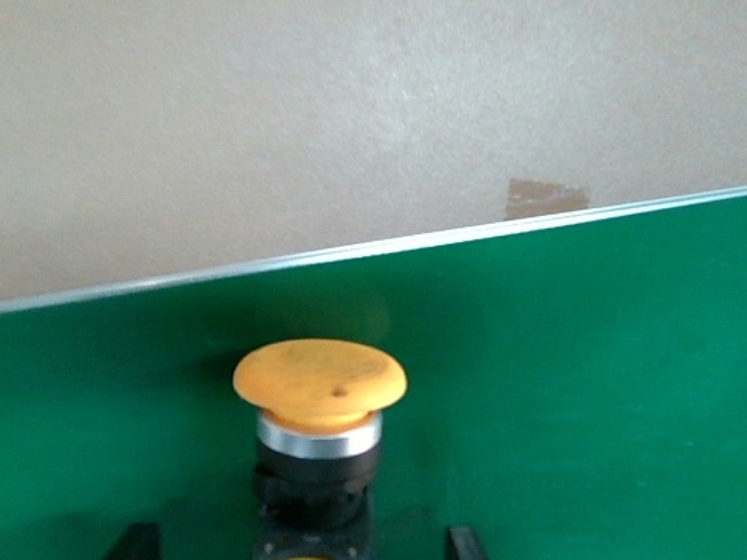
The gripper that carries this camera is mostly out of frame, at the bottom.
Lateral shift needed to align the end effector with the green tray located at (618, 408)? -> 3.2in right, approximately.
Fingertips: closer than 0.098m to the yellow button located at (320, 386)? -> Yep
